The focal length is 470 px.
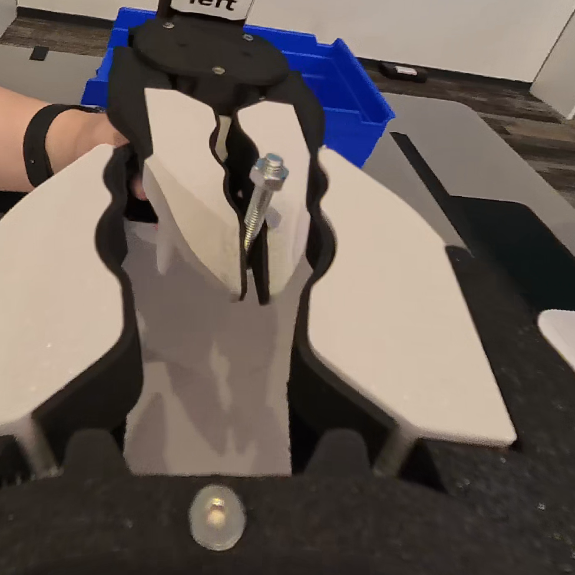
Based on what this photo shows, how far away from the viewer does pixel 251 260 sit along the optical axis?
6.10 inches

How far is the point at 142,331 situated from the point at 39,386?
0.900 ft

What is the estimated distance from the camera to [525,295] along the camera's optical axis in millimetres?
469

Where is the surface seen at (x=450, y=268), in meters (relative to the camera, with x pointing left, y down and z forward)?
(-0.028, -0.005, 0.092)

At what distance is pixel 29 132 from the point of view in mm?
295

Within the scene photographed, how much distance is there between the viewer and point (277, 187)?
5.16 inches

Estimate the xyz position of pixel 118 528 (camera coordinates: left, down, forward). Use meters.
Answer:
(0.018, 0.023, 0.052)

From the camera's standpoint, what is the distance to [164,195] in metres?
0.147

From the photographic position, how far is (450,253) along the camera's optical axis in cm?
9.6

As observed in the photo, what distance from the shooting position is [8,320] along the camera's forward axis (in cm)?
7.2

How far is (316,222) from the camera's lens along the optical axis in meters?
0.103

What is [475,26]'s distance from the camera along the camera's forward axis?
2906 millimetres

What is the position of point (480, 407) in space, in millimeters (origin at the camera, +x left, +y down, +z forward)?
(-25, 14, 73)
